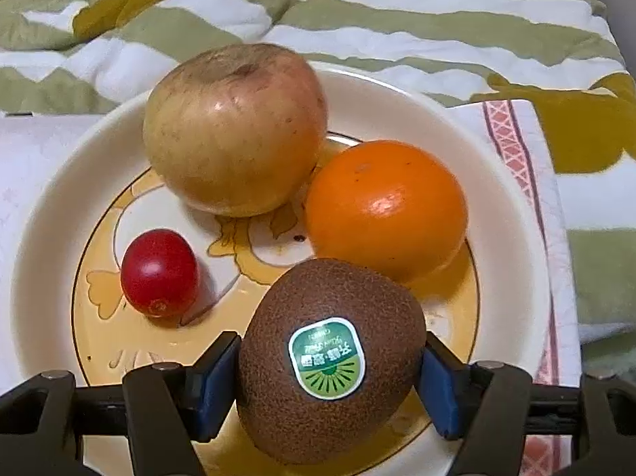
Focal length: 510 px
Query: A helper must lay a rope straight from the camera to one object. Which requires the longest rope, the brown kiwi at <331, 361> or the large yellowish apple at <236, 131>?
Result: the large yellowish apple
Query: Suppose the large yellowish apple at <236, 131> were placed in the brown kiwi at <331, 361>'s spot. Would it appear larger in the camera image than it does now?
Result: yes
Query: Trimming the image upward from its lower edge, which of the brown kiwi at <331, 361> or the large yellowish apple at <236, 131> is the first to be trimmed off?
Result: the brown kiwi
